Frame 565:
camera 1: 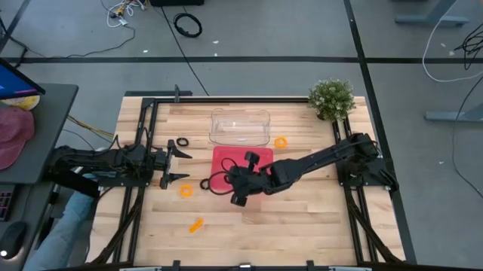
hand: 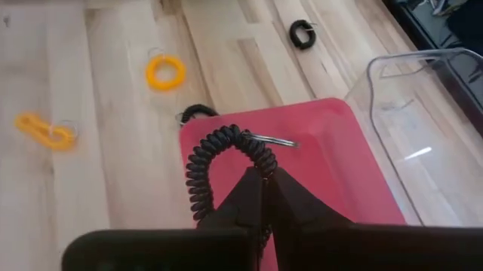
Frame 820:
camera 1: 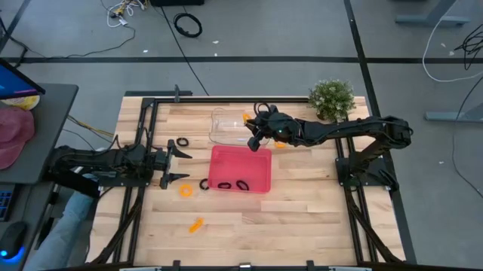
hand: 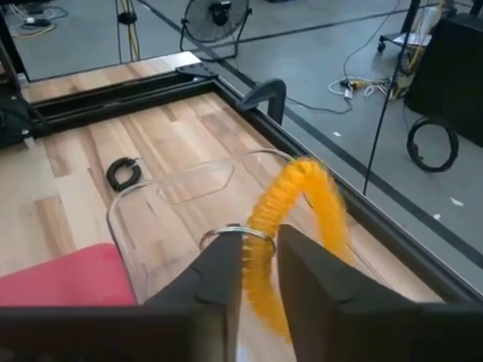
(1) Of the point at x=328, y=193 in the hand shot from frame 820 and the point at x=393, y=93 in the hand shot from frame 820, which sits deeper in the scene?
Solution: the point at x=393, y=93 in the hand shot from frame 820
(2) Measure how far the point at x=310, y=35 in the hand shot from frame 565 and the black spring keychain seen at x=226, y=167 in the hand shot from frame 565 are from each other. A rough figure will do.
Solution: around 26 centimeters
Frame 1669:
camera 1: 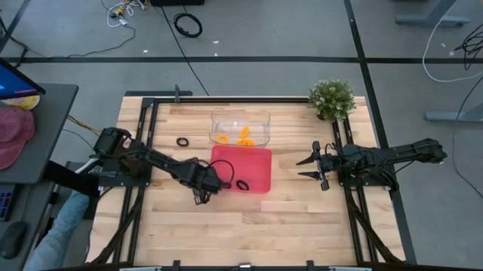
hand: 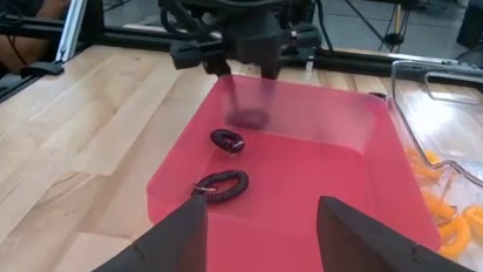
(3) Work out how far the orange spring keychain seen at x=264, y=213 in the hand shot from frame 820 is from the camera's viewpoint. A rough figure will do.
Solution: around 11 centimeters
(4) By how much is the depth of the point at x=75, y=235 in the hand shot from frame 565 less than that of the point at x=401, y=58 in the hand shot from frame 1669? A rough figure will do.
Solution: 54 centimeters
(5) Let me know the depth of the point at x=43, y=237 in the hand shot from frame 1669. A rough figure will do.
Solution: around 29 centimeters
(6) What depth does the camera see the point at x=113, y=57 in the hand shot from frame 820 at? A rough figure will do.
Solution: around 267 centimeters
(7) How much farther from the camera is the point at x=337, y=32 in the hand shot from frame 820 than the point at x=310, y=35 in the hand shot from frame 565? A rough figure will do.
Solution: 290 centimeters
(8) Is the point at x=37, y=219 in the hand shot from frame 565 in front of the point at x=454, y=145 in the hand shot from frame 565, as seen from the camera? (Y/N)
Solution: Y
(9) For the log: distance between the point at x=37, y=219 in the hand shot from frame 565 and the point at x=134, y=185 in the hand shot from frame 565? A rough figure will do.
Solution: around 9 centimeters
